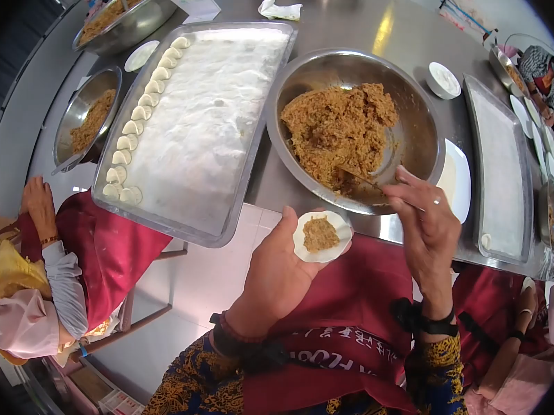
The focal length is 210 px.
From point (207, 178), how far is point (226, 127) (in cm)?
10.0

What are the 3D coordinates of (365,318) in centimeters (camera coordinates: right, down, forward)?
(15.4, 19.4, 31.3)

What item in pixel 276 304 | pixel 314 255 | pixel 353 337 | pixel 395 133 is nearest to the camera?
pixel 276 304

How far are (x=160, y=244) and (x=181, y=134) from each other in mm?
315

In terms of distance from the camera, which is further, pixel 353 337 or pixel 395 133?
pixel 395 133

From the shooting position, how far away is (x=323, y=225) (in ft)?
0.882

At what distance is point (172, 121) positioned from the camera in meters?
0.369

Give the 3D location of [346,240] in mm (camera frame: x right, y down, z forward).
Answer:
(89, 42, 262)

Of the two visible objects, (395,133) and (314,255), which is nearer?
(314,255)

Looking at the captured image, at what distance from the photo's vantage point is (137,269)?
0.454m

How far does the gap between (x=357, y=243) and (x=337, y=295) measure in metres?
0.121

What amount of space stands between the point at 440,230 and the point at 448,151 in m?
0.282

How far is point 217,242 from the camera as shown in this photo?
29.2 cm

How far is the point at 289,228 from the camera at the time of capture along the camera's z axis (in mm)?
229

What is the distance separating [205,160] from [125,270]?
34.0 centimetres

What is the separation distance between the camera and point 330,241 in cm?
26.3

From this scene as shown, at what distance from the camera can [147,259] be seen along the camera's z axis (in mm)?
484

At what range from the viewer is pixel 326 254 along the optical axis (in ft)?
0.834

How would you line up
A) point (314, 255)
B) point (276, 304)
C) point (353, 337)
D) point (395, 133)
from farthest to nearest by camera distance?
point (395, 133), point (353, 337), point (314, 255), point (276, 304)

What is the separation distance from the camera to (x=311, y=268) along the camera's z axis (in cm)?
25.4

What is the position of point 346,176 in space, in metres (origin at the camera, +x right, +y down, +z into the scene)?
(0.104, -0.047, 0.305)

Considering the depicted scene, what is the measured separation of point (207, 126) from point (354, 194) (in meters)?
0.285

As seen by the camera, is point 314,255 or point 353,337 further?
point 353,337
